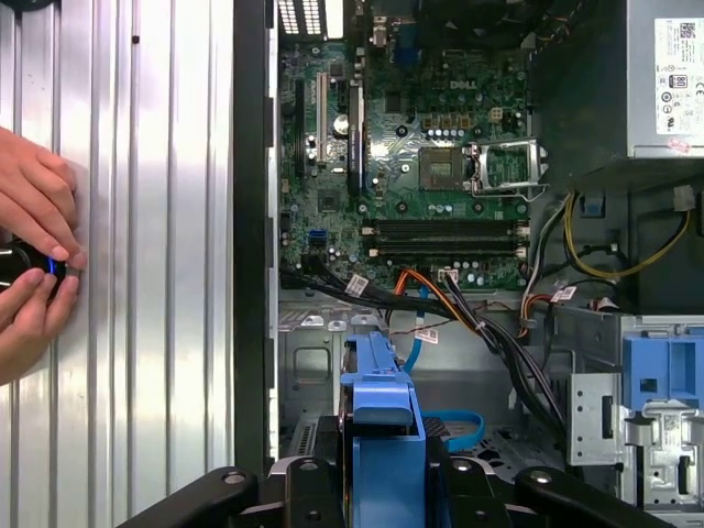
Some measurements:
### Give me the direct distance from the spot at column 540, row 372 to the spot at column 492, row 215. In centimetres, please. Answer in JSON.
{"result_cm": 16.1}

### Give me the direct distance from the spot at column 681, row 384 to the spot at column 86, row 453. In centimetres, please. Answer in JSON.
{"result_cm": 53.2}

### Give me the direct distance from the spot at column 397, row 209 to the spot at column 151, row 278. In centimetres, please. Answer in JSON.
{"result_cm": 26.3}

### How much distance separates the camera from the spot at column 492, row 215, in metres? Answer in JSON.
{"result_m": 0.433}

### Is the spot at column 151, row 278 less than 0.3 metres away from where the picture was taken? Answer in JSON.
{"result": false}

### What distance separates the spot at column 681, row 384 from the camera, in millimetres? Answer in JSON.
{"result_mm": 280}

